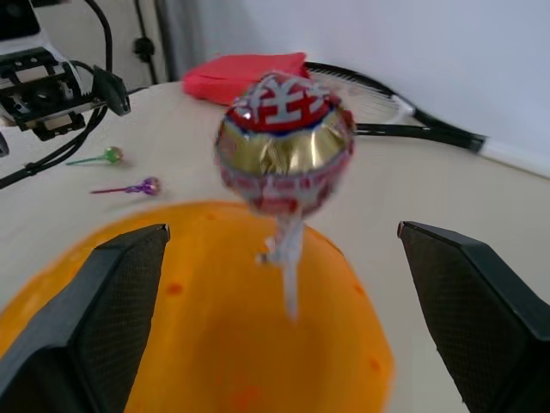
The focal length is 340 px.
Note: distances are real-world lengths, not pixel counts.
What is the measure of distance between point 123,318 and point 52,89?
26.4cm

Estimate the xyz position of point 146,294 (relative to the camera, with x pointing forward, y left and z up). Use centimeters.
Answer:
(8.5, 3.0, -2.2)

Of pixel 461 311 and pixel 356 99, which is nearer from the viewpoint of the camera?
pixel 461 311

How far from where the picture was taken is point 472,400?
0.220 ft

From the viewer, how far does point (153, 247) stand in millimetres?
92

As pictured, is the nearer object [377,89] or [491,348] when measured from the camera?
[491,348]

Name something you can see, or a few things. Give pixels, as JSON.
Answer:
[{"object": "lollipop", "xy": [284, 141]}]

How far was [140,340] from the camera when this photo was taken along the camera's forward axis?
3.10 inches

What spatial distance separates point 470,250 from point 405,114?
62.6 cm

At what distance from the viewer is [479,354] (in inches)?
2.57

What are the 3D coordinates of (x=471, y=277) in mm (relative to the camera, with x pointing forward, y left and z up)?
(68, -41, -15)

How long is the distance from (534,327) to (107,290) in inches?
2.96

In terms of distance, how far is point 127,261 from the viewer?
74mm

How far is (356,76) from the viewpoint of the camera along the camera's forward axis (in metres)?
0.74

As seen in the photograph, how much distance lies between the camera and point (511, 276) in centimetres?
6.5

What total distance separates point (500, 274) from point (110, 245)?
0.08 metres

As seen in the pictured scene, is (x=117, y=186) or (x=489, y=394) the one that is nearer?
(x=489, y=394)

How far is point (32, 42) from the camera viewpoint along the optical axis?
0.842 ft
